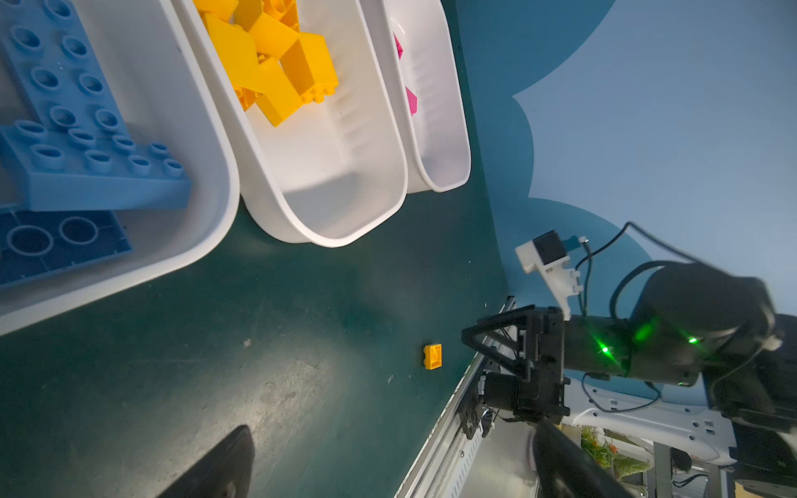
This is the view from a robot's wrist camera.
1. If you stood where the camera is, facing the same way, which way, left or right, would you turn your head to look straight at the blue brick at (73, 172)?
Left.
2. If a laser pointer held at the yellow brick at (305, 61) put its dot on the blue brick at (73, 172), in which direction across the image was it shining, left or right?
Left.
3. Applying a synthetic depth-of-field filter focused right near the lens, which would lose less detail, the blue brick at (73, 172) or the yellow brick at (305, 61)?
The blue brick.
